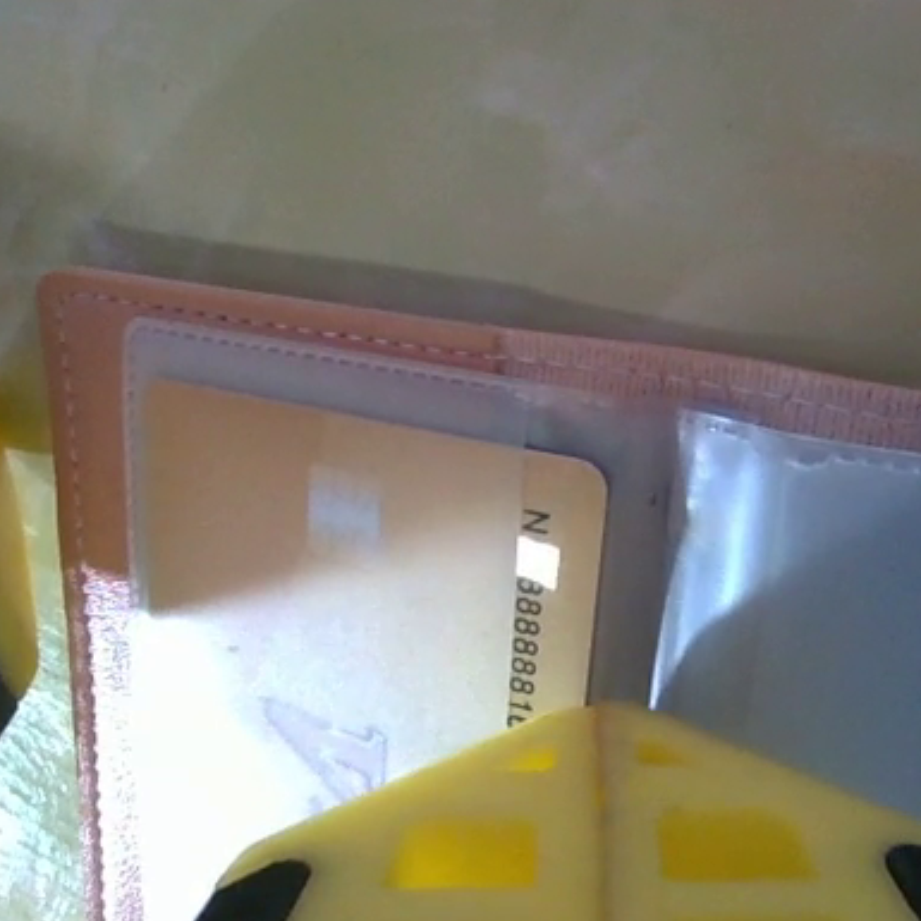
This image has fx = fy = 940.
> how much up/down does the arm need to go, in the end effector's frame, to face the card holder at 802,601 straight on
Up 1.8cm
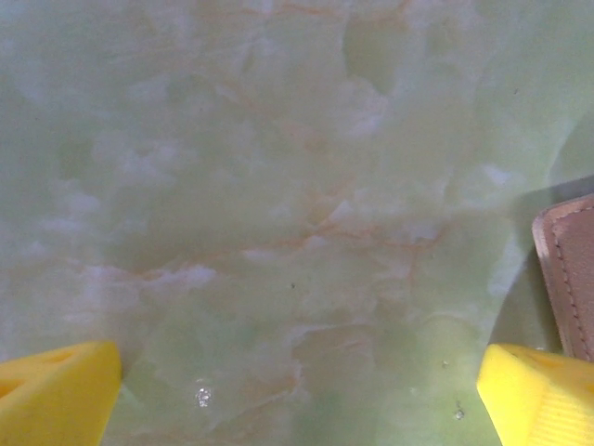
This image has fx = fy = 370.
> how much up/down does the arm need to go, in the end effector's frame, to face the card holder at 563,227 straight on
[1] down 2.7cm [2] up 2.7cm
2
